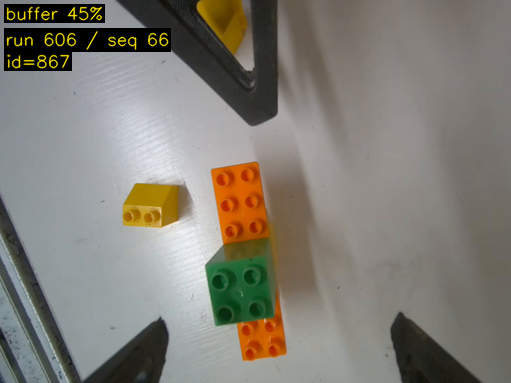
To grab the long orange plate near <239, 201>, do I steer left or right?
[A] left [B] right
[A]
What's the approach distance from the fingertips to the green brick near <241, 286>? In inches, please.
1.1 inches
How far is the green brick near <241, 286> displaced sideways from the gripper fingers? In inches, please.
0.7 inches left
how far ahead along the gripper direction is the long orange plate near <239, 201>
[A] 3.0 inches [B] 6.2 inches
[A]
